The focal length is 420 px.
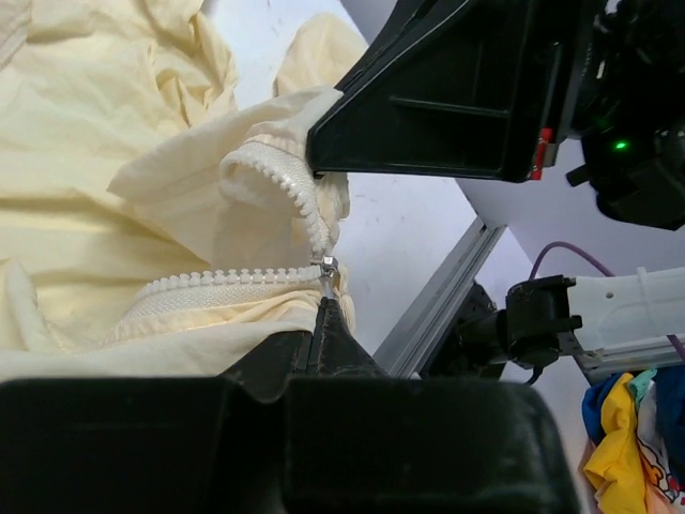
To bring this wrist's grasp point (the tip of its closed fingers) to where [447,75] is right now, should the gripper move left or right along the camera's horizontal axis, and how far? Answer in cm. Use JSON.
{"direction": "right", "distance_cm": 4.6}

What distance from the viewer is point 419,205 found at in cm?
59.0

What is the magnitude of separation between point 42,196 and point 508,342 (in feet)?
1.503

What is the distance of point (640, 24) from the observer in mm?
189

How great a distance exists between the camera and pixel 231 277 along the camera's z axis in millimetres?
124

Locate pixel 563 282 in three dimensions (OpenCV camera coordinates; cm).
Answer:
(23.9, 2.2, 43.6)

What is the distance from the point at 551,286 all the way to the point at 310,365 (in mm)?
423

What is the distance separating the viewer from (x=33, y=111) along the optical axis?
1.002 feet

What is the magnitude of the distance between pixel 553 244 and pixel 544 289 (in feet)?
0.957

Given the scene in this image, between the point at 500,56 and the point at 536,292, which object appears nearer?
the point at 500,56

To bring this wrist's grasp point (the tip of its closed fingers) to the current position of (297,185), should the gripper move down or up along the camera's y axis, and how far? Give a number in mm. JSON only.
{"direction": "up", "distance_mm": 41}

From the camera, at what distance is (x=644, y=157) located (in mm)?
221

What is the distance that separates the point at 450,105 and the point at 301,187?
64 mm

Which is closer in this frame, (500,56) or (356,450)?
(356,450)

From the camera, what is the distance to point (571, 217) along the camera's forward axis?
68.1 centimetres

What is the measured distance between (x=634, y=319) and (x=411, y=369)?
21.9cm

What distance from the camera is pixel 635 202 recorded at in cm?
23.9

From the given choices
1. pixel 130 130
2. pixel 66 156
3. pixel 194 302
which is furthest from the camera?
pixel 130 130

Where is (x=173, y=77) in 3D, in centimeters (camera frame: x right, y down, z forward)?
(-15.1, -17.3, 39.3)

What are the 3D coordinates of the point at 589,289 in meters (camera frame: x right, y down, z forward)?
(0.256, 0.029, 0.418)

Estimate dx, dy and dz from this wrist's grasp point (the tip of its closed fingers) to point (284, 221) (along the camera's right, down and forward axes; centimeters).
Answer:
(-1.3, -3.1, 0.2)

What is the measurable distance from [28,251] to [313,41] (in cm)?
41.1

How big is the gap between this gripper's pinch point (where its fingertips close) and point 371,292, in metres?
0.325

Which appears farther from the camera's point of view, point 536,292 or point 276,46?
point 276,46

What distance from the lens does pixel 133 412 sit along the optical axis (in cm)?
3.3

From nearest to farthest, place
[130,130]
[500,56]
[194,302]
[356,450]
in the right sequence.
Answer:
[356,450] < [194,302] < [500,56] < [130,130]

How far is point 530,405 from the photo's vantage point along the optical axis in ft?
0.108
